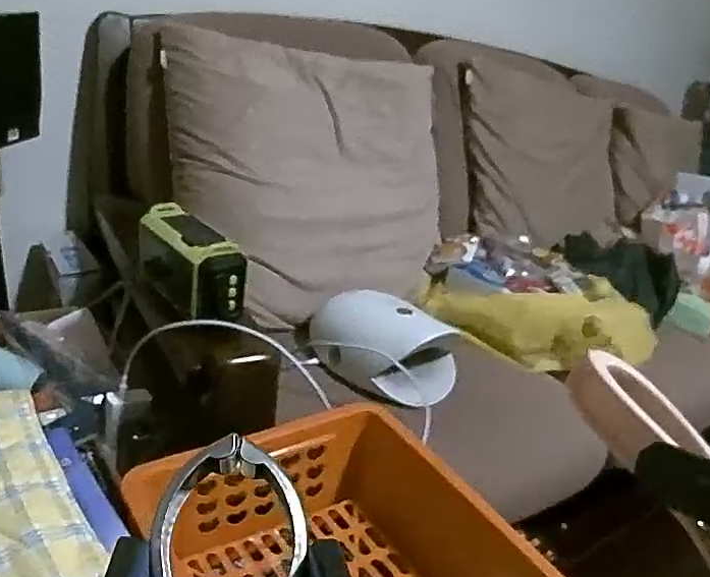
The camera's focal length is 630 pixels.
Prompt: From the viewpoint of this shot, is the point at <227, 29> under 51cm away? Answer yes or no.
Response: No

